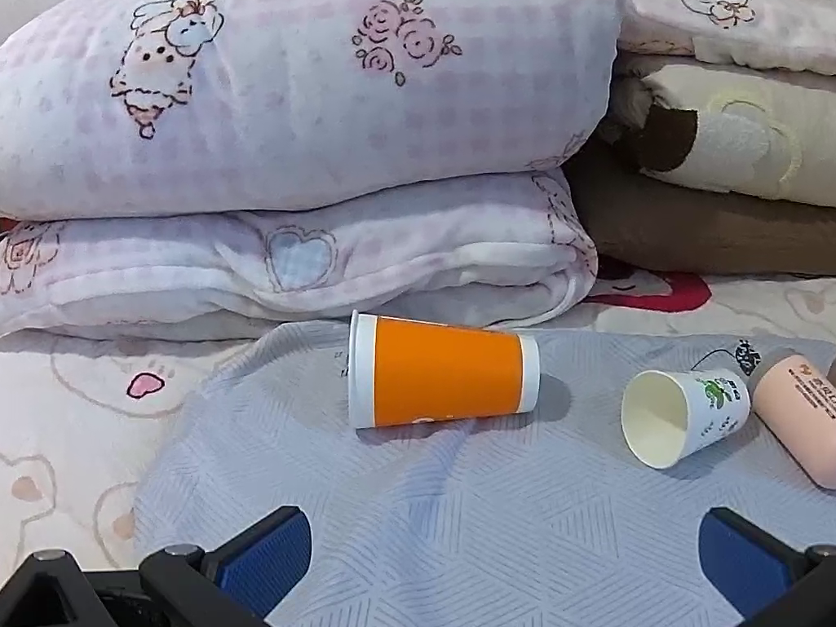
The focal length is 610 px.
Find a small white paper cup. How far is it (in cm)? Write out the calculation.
Position in the image: (683, 416)
Edges: (685, 371), (686, 457)
Apparent size = sqrt((686 - 685)**2 + (457 - 371)**2) = 86 px
Real size ~ 5.9 cm
Depth = focal length * real size / apparent size = 610 * 5.9 / 86 = 41.8 cm
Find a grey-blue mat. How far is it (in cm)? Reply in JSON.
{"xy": [492, 545], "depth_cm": 37.1}
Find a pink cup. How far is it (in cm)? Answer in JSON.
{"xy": [814, 418], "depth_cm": 40.2}
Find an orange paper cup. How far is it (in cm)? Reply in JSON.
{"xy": [447, 379], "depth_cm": 42.6}
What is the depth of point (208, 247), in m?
0.497
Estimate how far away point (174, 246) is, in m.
0.483
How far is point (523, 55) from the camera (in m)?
0.444
